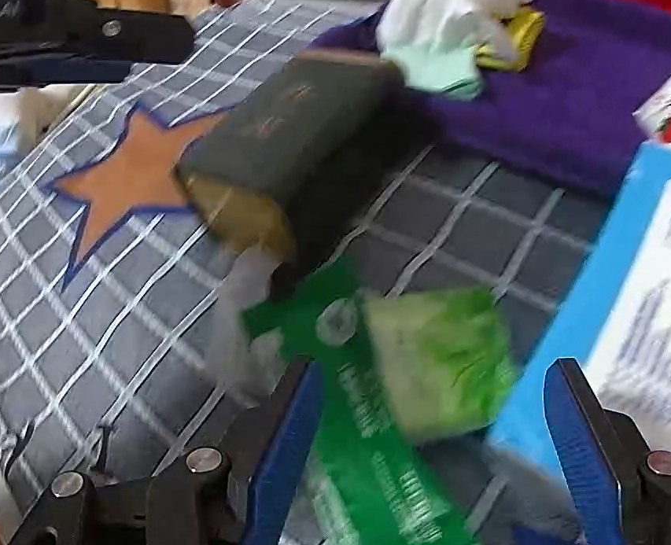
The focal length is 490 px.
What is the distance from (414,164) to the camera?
28.3 cm

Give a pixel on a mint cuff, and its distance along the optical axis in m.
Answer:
(443, 71), 0.312 m

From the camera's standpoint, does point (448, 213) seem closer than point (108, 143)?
Yes

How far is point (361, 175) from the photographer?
0.256 meters

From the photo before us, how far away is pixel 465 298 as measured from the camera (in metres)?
0.196

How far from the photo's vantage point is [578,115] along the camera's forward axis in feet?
0.891

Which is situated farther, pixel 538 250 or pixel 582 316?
pixel 538 250

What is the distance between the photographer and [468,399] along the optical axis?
0.176 metres

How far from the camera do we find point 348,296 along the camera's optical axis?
0.598 ft

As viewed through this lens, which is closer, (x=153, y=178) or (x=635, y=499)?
(x=635, y=499)

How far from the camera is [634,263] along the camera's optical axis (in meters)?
0.149

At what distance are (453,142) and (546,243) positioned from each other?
0.093 metres

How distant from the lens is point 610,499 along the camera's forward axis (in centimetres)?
6.4

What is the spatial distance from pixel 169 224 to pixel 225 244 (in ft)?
0.166

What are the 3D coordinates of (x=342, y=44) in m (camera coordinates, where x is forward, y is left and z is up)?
(0.330, 0.000, 0.167)

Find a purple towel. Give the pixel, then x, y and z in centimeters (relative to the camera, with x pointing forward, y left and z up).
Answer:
(589, 86), at (29.0, -17.6, 13.3)

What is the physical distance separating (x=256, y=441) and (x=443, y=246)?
0.585ft

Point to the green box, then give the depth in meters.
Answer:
(297, 118), 0.235 meters

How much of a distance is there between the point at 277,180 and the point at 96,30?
0.105 meters

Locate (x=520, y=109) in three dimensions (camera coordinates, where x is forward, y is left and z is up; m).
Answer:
(0.282, -0.116, 0.105)
